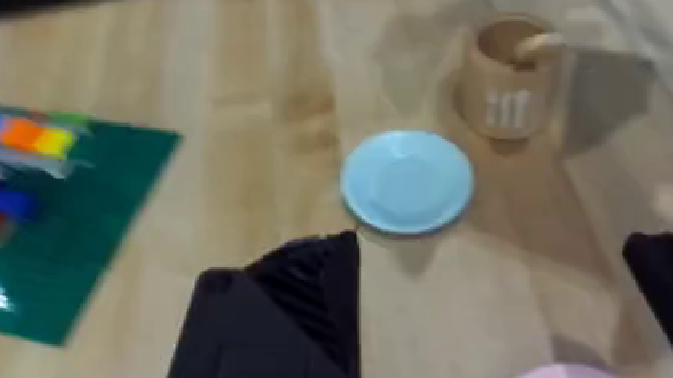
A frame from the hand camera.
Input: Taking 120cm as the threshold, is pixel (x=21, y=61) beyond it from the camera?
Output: no
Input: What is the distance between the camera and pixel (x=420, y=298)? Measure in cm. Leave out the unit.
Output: 31.6
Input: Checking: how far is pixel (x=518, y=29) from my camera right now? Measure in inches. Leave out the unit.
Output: 14.4
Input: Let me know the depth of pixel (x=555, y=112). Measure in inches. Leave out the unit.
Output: 15.2
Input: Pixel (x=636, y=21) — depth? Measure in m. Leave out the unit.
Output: 0.433
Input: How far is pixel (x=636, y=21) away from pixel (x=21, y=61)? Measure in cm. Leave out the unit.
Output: 49.0
